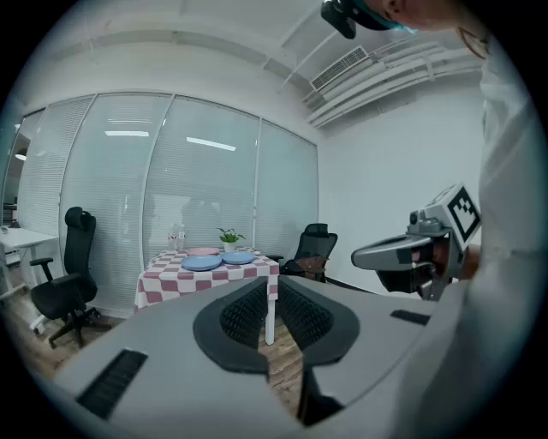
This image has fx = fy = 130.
**Question:** How far is the spot at [289, 133] from where the picture was taken?
A. 1.1 m B. 0.5 m C. 0.8 m D. 1.7 m
**Answer:** D

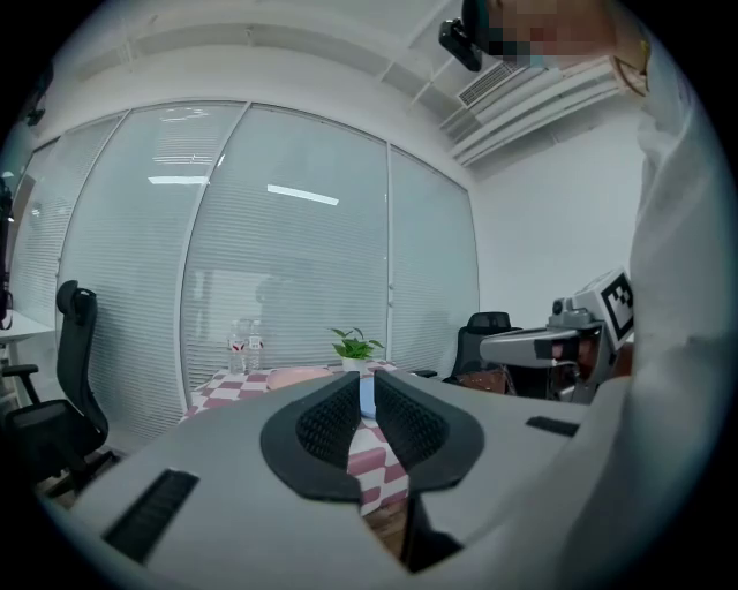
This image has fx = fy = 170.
**Question:** How far is the pink plate at [302, 375] from where the picture was taken?
A. 1.4 m B. 0.6 m C. 1.0 m D. 2.2 m
**Answer:** B

